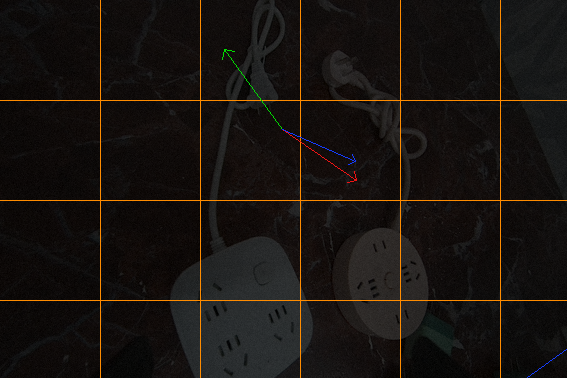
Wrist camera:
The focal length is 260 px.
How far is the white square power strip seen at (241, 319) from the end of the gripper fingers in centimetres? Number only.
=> 11.1
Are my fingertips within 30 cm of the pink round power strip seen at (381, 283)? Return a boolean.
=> true
